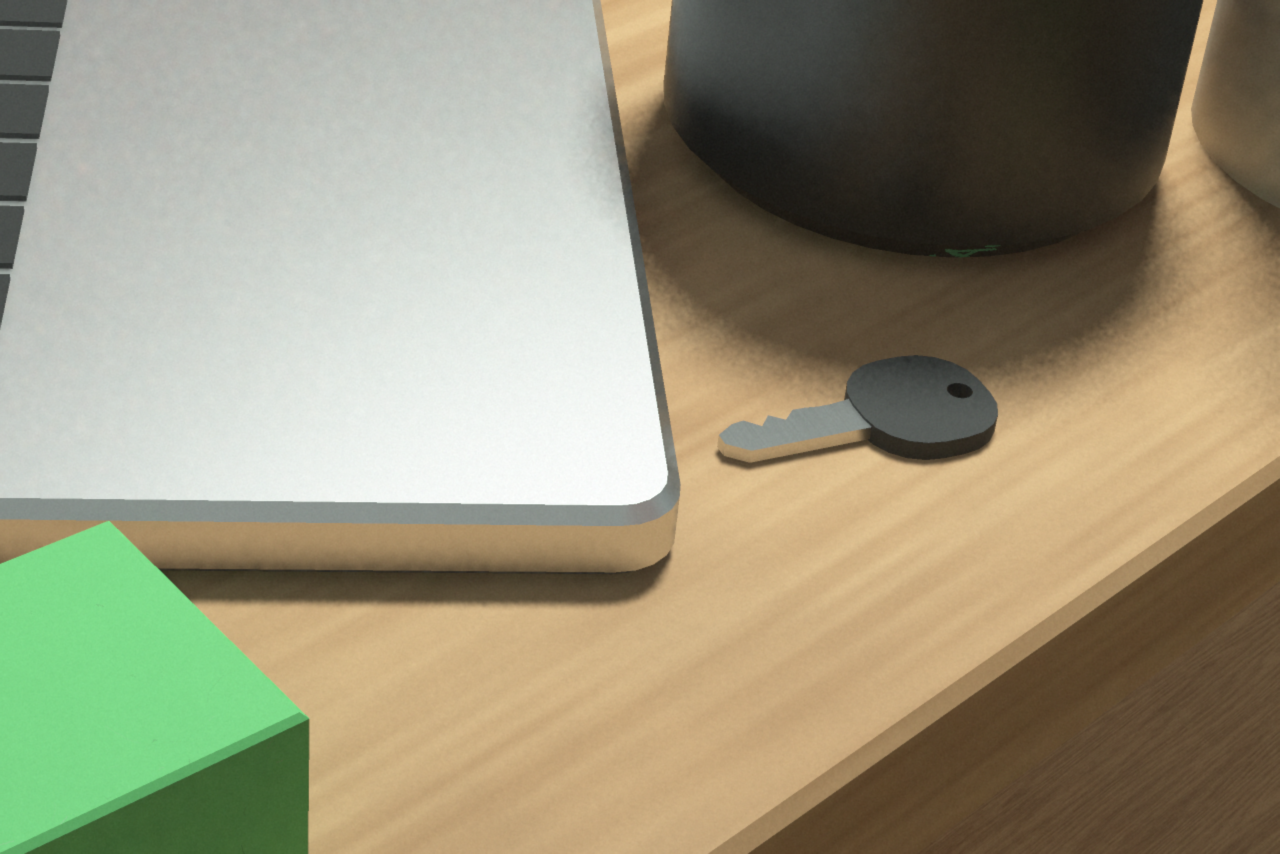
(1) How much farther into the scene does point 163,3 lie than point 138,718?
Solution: The extra depth of point 163,3 over point 138,718 is 16.8 cm.
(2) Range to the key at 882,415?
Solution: The range from the camera to the key at 882,415 is 37.4 cm.
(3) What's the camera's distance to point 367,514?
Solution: Point 367,514 lies at roughly 33.3 cm from the camera.
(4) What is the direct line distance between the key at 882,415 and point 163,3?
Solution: In the real scene, the key at 882,415 and point 163,3 are separated by 15.5 cm, point to point.
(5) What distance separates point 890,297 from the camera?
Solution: Seen from the camera, point 890,297 lies at a depth of 40.7 cm.
